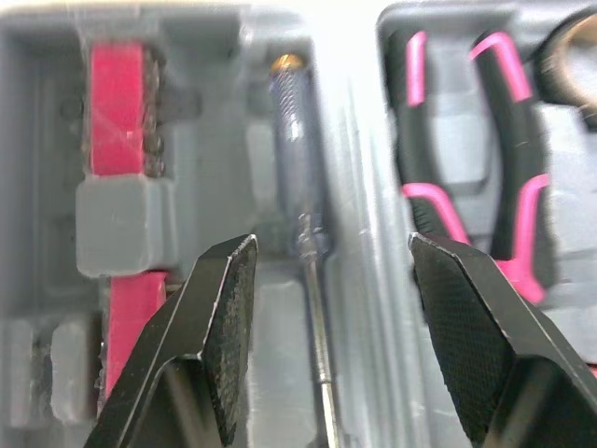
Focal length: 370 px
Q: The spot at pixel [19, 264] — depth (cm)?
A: Somewhere near 11.3 cm.
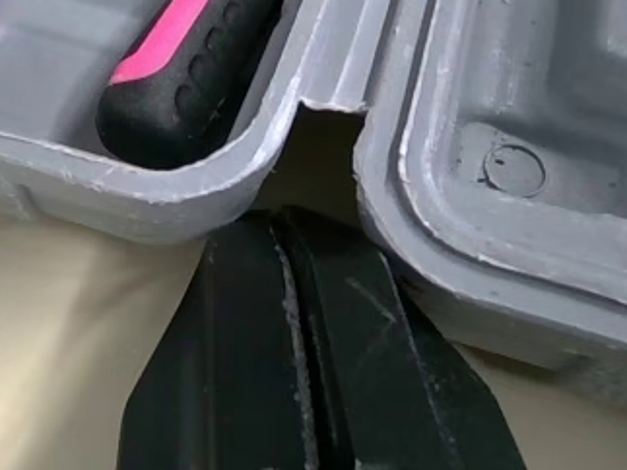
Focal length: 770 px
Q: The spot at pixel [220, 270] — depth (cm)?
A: Somewhere near 7.8 cm.
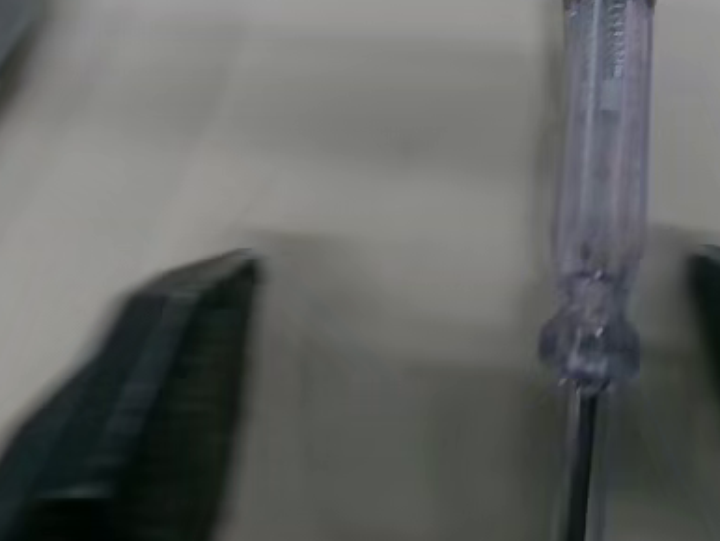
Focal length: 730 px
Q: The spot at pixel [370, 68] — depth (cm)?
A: Somewhere near 12.4 cm.
